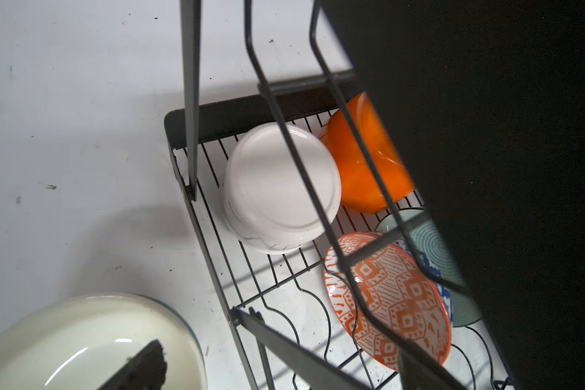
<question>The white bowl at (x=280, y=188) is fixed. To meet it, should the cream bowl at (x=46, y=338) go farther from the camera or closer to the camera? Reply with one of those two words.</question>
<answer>farther</answer>
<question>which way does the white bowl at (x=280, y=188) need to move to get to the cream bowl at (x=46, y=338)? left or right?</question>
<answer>left</answer>
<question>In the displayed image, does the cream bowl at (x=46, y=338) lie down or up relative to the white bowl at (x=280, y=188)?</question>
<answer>down</answer>
